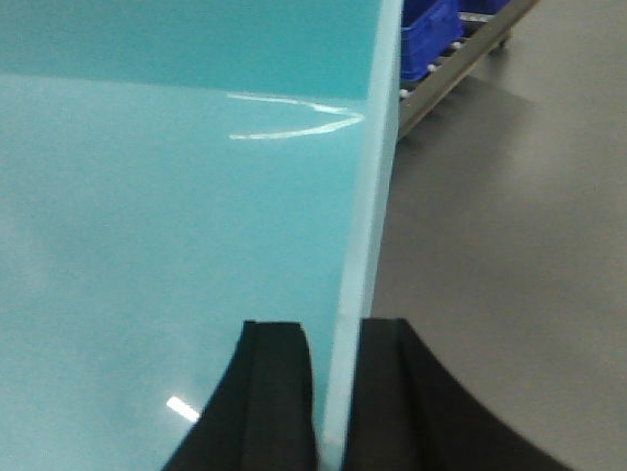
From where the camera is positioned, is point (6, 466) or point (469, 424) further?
point (6, 466)

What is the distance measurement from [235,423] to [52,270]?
16.5 centimetres

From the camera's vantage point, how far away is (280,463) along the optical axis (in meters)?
0.075

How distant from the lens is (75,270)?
0.715 ft

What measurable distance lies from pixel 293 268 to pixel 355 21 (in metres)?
0.101

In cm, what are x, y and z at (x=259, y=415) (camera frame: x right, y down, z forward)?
(-0.8, 2.7, 8.4)

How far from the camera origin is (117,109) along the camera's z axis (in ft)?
0.800

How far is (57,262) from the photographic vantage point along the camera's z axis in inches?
8.60

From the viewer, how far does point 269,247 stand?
21.6cm

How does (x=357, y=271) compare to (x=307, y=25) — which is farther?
(x=307, y=25)

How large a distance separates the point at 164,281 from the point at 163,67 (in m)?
0.095

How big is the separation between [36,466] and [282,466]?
151 mm

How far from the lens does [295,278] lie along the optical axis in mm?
211

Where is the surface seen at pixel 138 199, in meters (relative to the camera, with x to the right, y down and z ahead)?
(-0.071, -0.015, 0.221)

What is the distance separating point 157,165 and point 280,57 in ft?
0.222

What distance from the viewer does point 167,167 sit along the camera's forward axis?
0.223 metres

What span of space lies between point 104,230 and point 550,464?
19.1 cm

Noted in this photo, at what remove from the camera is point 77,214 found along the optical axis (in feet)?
0.727

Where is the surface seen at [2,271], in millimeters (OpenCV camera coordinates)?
(-125, 14, 222)

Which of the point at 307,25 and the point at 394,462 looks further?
the point at 307,25

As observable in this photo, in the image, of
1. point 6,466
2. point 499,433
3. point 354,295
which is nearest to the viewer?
point 499,433

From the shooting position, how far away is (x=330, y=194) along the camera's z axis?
0.731ft

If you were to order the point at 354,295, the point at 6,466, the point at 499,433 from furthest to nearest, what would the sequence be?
1. the point at 6,466
2. the point at 354,295
3. the point at 499,433
